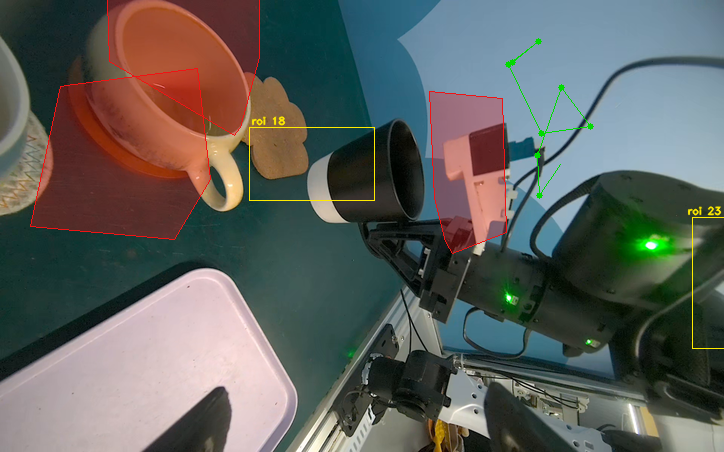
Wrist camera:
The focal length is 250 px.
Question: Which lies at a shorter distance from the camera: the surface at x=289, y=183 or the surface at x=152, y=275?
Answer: The surface at x=152, y=275.

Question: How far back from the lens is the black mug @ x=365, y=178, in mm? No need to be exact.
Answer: 231 mm.

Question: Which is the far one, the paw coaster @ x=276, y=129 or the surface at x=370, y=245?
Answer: The paw coaster @ x=276, y=129.

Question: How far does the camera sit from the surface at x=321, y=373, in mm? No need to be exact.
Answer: 385 mm.

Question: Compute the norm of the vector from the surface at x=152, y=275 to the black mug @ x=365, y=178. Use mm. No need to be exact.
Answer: 212 mm.

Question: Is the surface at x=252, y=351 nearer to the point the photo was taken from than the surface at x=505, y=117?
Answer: Yep.

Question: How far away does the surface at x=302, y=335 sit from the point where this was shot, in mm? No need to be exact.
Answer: 363 mm.

